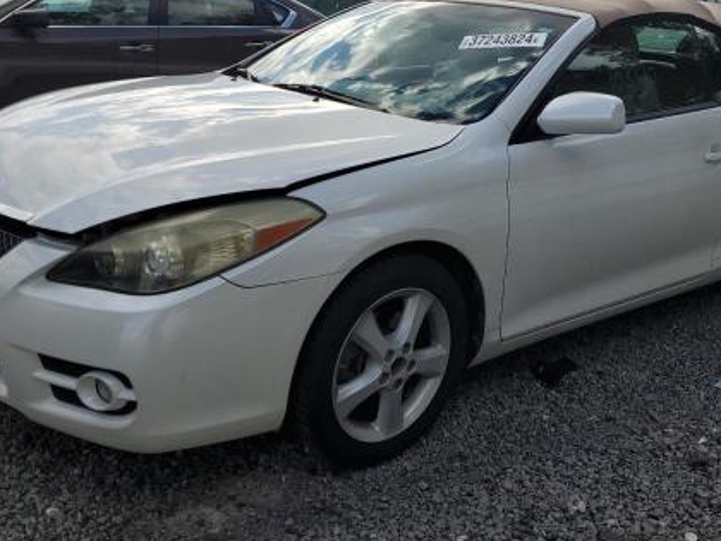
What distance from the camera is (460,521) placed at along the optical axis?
9.06 ft

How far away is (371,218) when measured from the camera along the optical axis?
268 centimetres

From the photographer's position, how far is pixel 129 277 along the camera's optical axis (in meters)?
2.46

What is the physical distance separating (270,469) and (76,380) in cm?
74

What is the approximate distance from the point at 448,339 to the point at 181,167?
106cm

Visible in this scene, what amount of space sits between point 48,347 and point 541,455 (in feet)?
5.54

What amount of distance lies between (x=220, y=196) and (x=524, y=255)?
3.83 feet

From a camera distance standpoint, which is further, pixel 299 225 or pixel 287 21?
pixel 287 21

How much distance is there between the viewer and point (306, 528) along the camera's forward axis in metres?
2.68

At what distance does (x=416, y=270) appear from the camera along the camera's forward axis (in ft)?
9.32

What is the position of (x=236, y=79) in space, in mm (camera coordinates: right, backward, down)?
(-547, -3941, -839)

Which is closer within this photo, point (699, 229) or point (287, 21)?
point (699, 229)

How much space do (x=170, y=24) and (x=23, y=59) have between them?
1160 mm

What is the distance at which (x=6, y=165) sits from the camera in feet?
9.45

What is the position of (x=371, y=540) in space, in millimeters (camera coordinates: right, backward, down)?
(34, -2646, 782)

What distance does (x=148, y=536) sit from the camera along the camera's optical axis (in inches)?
102

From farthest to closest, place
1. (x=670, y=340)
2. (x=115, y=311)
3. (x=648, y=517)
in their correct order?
1. (x=670, y=340)
2. (x=648, y=517)
3. (x=115, y=311)

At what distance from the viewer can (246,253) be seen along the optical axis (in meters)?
2.49

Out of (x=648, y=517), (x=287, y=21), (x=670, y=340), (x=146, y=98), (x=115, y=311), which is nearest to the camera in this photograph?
(x=115, y=311)

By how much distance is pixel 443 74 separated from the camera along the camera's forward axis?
3.39 m

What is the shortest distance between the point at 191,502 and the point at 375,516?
0.56m

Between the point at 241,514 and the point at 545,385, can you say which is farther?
the point at 545,385

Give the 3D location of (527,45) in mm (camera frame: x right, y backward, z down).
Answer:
(641, -3385, -861)
